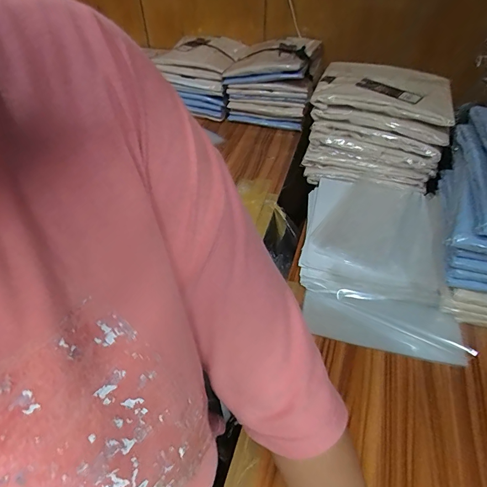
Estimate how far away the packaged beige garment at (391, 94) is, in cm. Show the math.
Endpoints: (316, 85), (453, 108)
Actual size ≈ 27.8 cm
Apparent size = sqrt((453 - 316)^2 + (108 - 85)^2) = 139 px
Focal length ≈ 350 px
Depth = focal length * actual size / apparent size = 350 * 27.8 / 139 = 70.0 cm
